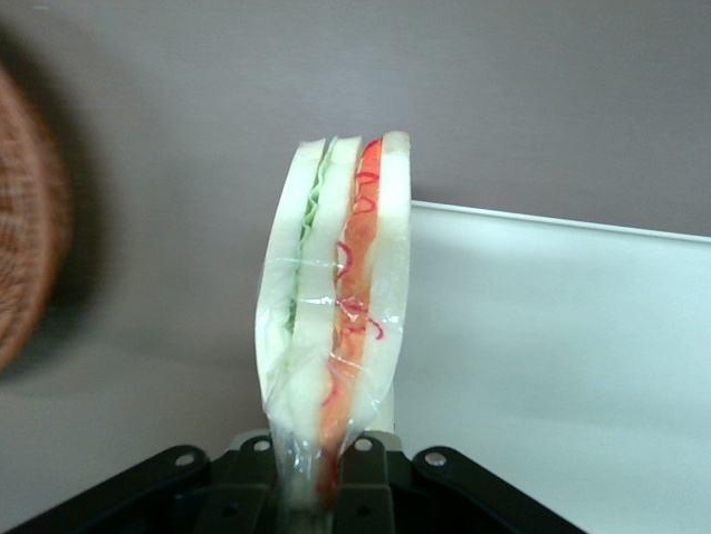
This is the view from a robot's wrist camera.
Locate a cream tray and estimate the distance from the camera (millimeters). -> (556, 356), 308 millimeters
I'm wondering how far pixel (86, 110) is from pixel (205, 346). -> They're about 186 millimeters apart.
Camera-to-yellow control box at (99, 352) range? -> This photo doesn't show any yellow control box.
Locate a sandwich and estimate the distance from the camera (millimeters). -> (334, 317), 137 millimeters
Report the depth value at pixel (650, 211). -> 284 millimeters or so.
